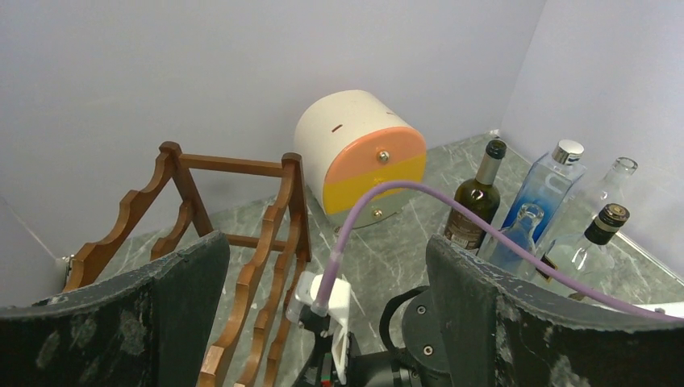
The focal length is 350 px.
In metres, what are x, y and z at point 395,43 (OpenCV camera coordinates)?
(0.116, -0.323, 0.738)

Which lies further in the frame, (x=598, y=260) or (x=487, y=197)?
(x=487, y=197)

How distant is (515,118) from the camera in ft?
3.287

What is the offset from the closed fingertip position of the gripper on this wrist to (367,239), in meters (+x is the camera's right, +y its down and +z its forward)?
(0.064, 0.077, 0.612)

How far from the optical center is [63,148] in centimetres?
60.8

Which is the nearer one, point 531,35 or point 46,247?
point 46,247

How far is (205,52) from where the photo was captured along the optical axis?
1.975ft

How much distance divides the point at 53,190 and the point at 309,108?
508 mm

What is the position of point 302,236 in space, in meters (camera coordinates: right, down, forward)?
(-0.074, 0.078, 0.667)

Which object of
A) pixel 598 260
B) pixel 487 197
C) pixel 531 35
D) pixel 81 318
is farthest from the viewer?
pixel 531 35

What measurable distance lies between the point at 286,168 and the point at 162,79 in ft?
0.950

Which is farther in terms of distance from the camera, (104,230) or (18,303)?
(104,230)

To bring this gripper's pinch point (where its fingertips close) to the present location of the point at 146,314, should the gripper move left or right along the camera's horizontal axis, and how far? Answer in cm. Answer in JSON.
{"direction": "left", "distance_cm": 4.1}

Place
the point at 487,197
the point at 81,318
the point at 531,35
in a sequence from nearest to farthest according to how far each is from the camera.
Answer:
the point at 81,318, the point at 487,197, the point at 531,35

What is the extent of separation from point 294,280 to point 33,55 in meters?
0.543

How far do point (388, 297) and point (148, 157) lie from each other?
540 millimetres

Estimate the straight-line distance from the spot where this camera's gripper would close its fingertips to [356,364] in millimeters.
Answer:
187

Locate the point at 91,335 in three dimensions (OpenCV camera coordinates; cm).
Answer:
(-4.7, 2.6, 6.5)

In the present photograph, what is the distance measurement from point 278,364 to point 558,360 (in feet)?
1.888

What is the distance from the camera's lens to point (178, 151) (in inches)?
22.12

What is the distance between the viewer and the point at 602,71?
0.749 meters

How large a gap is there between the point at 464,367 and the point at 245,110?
0.674 metres

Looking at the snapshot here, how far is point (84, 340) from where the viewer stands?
0.207 ft

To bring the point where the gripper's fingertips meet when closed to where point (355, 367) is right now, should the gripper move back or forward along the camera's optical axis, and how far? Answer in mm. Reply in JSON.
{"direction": "forward", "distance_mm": 138}

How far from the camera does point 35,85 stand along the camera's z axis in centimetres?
53.5

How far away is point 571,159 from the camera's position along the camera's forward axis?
0.477 meters

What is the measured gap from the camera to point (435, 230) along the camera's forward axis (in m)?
0.775
